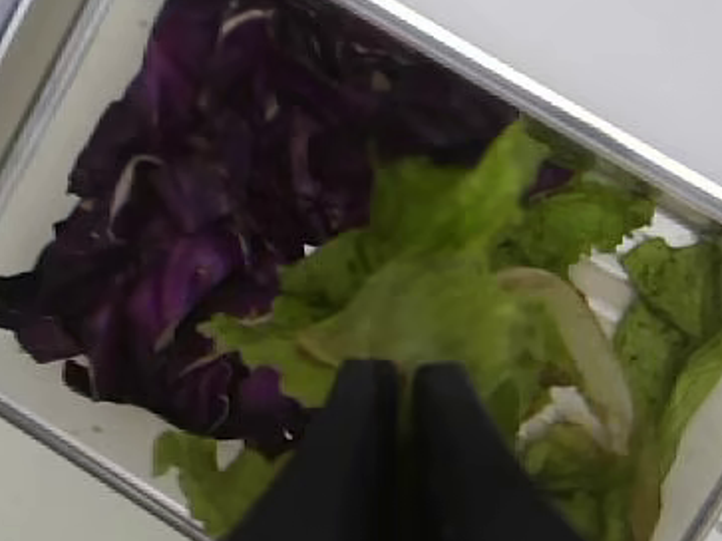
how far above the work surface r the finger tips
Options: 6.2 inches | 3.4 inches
6.2 inches

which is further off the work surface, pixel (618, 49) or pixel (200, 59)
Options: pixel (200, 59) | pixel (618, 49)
pixel (200, 59)

